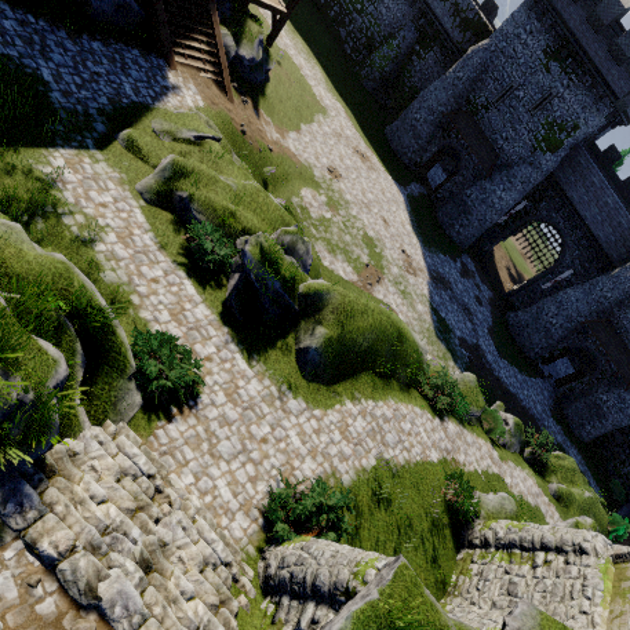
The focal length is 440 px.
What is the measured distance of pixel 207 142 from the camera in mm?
18249

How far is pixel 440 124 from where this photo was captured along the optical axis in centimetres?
3695

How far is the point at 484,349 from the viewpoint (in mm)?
30978

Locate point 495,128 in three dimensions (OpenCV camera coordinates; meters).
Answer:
(14.13, -14.29, 34.62)

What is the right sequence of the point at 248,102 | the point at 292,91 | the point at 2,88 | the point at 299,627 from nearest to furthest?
the point at 299,627, the point at 2,88, the point at 248,102, the point at 292,91

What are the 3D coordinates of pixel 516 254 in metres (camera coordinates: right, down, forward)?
(24.47, -7.19, 52.44)

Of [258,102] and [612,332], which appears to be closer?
[258,102]

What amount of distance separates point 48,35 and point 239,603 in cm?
1852

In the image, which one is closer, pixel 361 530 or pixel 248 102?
pixel 361 530

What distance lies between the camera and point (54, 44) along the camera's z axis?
53.6 feet

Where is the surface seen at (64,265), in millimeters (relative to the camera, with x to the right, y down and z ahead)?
(-4944, -934, 9308)

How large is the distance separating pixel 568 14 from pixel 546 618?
3603 centimetres

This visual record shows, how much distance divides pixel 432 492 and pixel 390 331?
6160 mm

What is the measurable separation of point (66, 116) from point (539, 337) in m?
33.7

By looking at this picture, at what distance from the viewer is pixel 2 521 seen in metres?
6.51

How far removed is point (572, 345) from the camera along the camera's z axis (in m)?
34.3

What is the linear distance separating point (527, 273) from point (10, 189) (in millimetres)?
49276

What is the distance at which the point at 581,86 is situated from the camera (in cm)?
3074

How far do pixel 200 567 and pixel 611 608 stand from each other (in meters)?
10.3

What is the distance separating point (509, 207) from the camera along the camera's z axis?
35.4 m

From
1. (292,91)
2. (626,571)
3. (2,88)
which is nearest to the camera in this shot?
(626,571)

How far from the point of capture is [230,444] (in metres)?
11.4

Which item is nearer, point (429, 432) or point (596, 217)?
point (429, 432)
